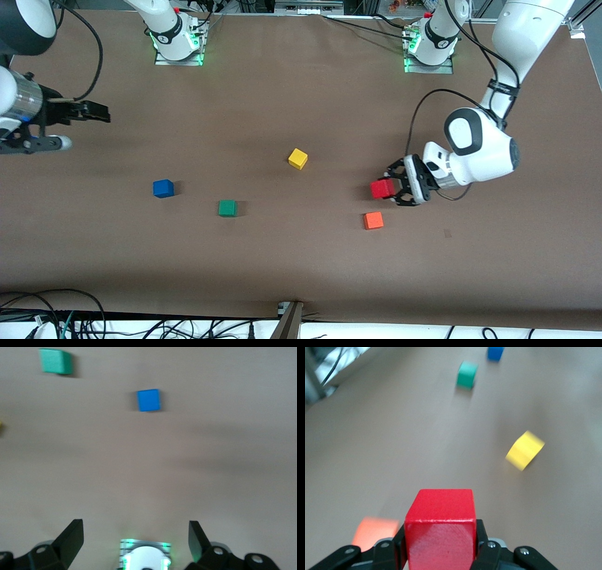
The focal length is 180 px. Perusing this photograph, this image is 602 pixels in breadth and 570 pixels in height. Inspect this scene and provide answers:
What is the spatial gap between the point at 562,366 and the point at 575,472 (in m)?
0.534

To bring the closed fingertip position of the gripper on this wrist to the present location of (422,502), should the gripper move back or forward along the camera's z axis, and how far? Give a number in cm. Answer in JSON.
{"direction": "back", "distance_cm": 2.2}

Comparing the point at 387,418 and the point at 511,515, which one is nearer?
the point at 511,515

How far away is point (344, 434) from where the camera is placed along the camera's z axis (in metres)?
0.374

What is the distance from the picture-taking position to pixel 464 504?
0.457 ft

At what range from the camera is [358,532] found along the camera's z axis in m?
0.238

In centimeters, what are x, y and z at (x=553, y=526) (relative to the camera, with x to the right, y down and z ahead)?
(18.1, 12.2, 32.8)

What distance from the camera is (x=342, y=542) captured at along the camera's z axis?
265mm

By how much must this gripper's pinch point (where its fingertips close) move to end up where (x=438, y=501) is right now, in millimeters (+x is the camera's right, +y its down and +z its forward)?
(-3, -30, -21)

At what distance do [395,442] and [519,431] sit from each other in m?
0.303

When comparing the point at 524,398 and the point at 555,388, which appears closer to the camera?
the point at 524,398

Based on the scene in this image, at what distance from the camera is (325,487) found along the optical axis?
0.307m

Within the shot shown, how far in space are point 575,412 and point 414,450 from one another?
1.667 feet

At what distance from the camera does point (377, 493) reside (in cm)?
31.5

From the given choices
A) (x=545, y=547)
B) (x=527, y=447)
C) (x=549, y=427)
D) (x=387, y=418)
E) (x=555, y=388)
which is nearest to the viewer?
(x=545, y=547)

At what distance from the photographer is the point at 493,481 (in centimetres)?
36.5

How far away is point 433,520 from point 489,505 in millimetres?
233

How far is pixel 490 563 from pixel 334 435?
1.313 ft

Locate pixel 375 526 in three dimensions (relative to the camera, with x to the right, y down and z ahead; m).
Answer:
(-0.110, 0.092, 0.247)

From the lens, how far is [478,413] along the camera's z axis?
0.478 m

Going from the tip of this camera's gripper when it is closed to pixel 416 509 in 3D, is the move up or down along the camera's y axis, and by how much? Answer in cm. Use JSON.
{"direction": "up", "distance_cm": 2.6}

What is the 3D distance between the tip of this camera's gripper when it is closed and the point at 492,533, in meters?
0.172

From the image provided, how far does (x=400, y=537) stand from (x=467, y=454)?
28.2 centimetres

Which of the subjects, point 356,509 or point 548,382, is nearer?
point 356,509

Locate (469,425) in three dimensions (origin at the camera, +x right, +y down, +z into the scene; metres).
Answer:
(0.036, -0.086, 0.446)

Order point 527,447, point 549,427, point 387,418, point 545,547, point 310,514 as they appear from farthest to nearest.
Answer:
point 549,427
point 387,418
point 527,447
point 545,547
point 310,514

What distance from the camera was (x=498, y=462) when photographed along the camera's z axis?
395 mm
